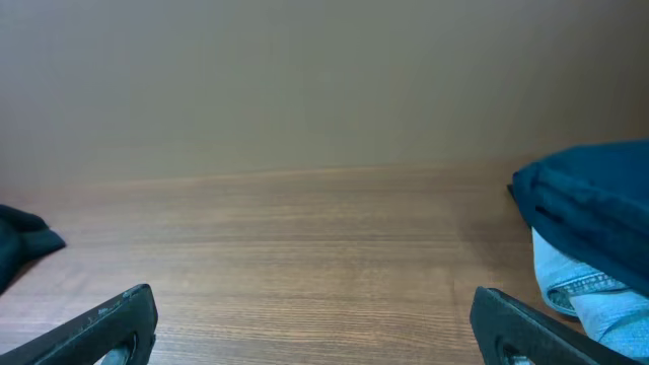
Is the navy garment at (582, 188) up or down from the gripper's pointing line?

Move the gripper down.

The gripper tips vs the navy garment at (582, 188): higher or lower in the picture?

The gripper tips are lower in the picture.

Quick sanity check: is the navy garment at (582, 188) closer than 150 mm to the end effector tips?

No.

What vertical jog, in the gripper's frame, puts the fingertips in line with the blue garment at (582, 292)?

Shift 117 mm down.

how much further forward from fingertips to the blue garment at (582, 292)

Something like 128 mm.

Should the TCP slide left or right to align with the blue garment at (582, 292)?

Should be right.

